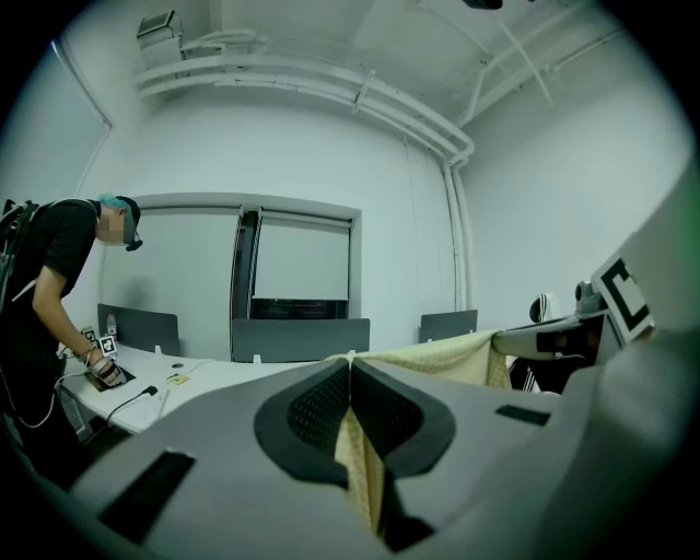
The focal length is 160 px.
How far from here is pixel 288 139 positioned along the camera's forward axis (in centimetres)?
99.7

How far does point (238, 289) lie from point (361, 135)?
5.432 feet

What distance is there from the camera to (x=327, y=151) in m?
1.099

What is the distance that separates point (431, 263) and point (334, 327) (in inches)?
39.41

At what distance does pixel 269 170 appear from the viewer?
94.0 cm

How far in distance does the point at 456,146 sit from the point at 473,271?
1597 mm

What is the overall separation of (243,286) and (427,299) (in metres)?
1.408

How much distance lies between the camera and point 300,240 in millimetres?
1160

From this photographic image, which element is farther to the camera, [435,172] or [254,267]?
[435,172]

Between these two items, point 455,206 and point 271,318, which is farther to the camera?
point 455,206

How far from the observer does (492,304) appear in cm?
132.3

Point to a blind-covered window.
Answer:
(301,263)

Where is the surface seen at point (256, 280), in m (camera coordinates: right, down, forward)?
(-0.628, 0.013, 1.034)

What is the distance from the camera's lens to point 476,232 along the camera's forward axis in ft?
4.935

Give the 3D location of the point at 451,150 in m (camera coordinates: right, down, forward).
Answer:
(1.102, -1.392, 1.352)

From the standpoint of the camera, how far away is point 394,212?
49.31 inches

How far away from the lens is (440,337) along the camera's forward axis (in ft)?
3.950

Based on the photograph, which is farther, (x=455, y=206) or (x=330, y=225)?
(x=455, y=206)
